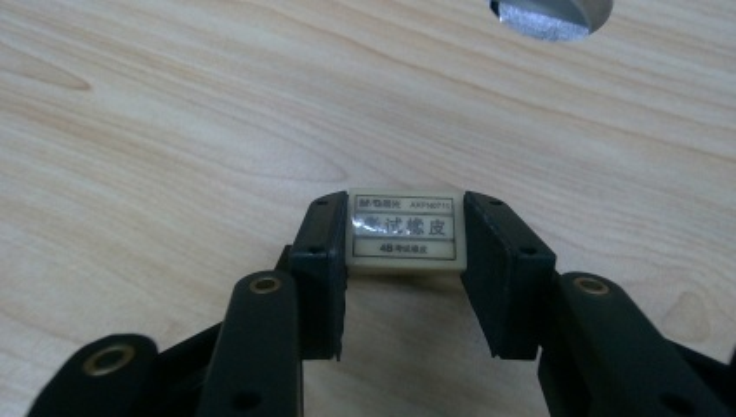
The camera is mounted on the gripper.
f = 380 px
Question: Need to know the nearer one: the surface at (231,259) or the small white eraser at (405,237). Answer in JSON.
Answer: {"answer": "small white eraser at (405,237)"}

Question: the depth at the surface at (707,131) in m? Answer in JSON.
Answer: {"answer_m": 0.126}

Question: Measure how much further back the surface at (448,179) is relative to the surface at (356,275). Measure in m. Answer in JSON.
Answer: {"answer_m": 0.022}

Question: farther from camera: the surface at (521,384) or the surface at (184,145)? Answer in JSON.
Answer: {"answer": "surface at (184,145)"}

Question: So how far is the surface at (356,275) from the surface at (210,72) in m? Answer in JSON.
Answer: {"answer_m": 0.092}

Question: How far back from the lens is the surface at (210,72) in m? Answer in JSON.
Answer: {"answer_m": 0.134}

